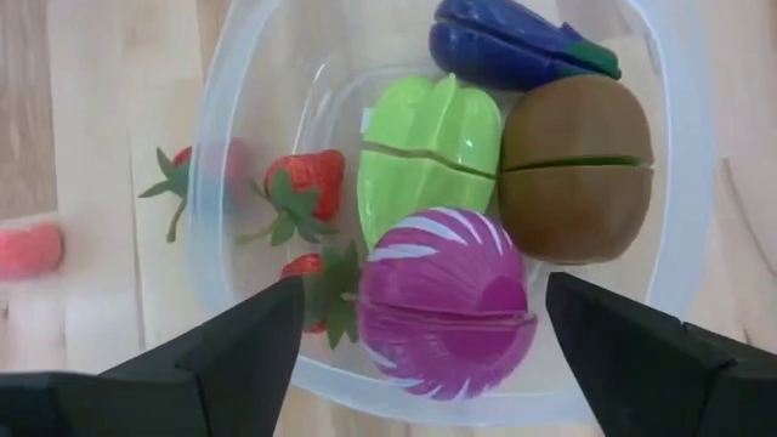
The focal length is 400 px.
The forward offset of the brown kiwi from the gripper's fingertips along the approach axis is 0.023 meters.
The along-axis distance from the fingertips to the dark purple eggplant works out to 0.064 meters.
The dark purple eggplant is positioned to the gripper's right.
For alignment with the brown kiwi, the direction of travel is right.
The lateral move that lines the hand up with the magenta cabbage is 0.003 meters to the right.
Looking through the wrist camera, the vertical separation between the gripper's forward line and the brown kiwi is 0.028 meters up.
